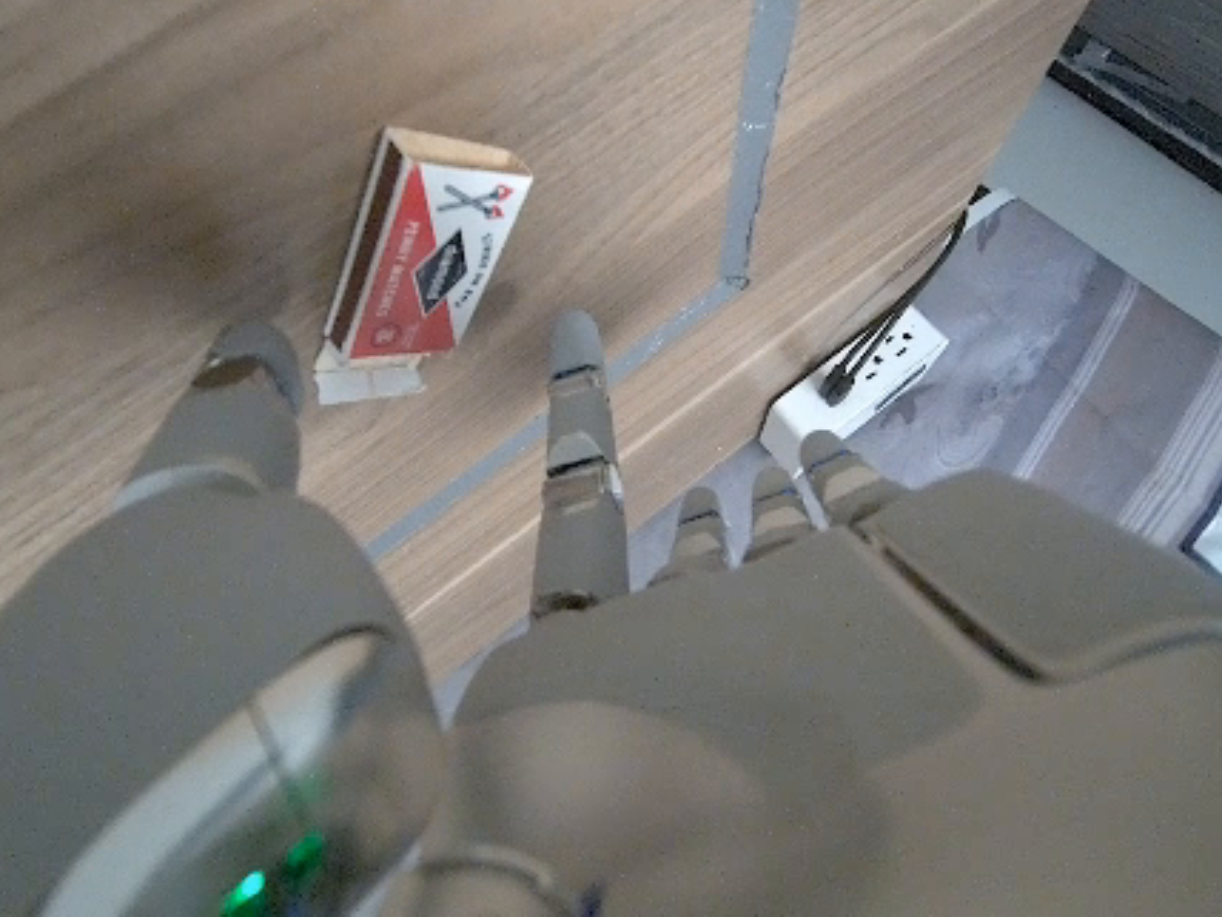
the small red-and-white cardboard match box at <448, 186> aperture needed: 3.6 cm
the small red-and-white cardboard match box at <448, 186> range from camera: 14.3 cm
